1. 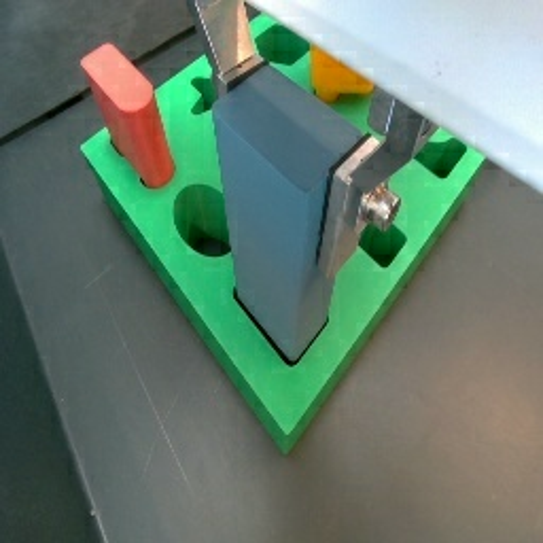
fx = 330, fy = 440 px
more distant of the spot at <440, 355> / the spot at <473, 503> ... the spot at <440, 355>
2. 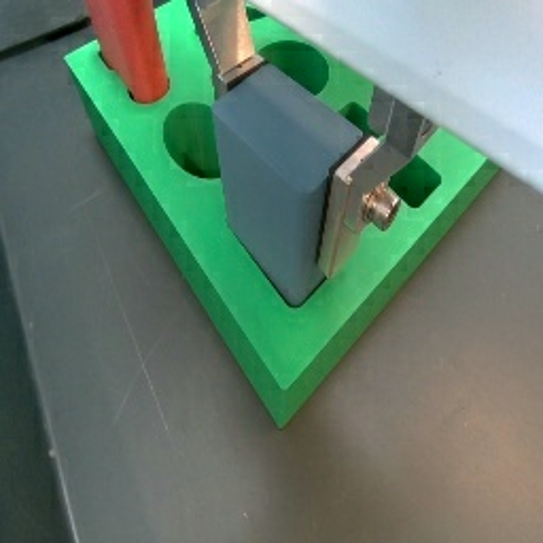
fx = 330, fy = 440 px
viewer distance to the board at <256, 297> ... 6 inches
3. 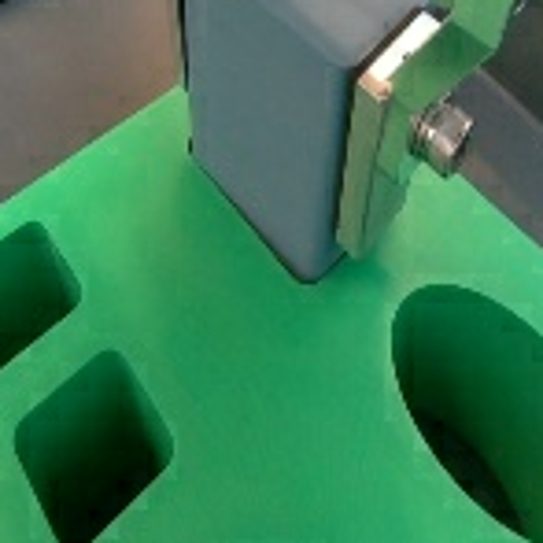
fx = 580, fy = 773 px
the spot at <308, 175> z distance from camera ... 5 inches
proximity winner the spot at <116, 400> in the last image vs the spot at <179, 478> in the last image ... the spot at <179, 478> in the last image
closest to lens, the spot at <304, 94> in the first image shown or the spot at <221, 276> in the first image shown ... the spot at <304, 94> in the first image shown
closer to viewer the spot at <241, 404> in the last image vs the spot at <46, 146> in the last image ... the spot at <241, 404> in the last image
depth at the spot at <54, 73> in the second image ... 12 inches
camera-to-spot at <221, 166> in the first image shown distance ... 5 inches
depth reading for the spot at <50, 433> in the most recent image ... 5 inches
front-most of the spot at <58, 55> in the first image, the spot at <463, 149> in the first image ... the spot at <463, 149> in the first image
